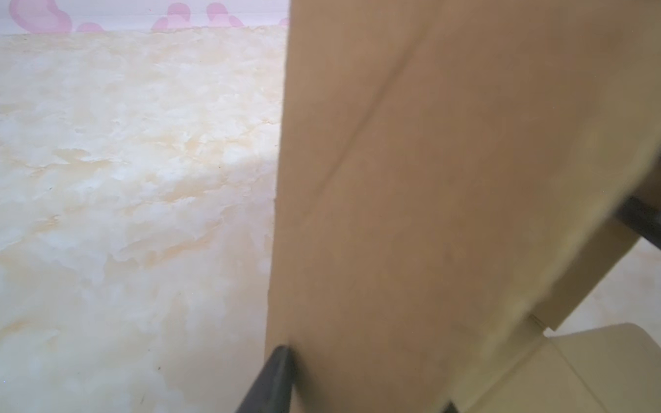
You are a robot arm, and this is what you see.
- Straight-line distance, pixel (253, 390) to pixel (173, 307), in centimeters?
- 18.1 centimeters or so.
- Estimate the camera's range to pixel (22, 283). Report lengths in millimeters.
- It's about 231 millimeters away.
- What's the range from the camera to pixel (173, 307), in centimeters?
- The camera is 23.6 centimeters from pixel (173, 307).
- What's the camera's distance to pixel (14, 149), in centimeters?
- The depth is 29.6 centimeters.
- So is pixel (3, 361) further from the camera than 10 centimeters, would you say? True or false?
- true
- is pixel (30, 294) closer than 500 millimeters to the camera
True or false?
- true
